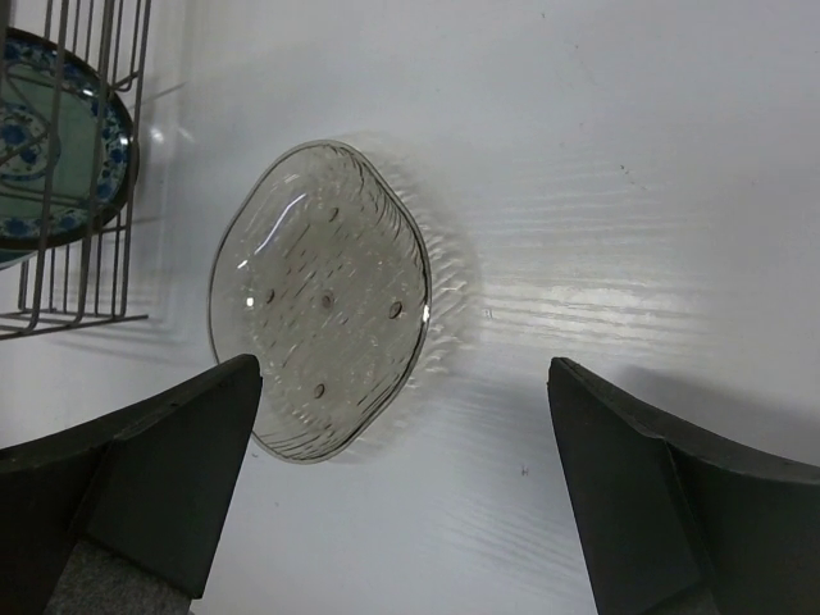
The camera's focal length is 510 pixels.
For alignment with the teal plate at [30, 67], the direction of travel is left.
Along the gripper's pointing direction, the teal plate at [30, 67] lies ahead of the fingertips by 26 cm.
